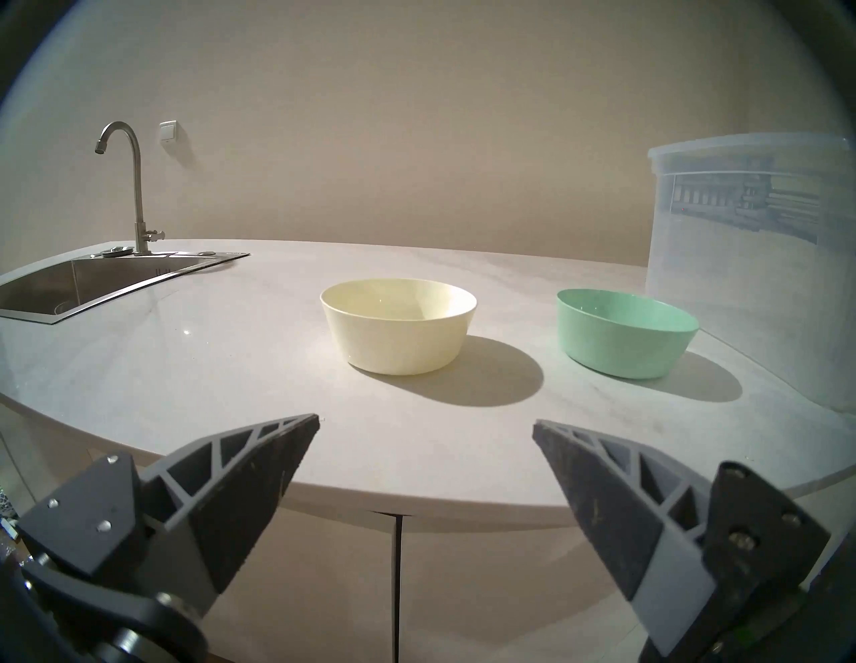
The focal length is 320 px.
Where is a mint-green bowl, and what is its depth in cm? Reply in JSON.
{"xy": [624, 337], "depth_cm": 22.0}
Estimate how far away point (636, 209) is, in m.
1.10
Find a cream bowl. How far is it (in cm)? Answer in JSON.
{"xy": [398, 323], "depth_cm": 19.7}
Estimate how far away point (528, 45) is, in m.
0.93
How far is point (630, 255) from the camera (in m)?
1.16
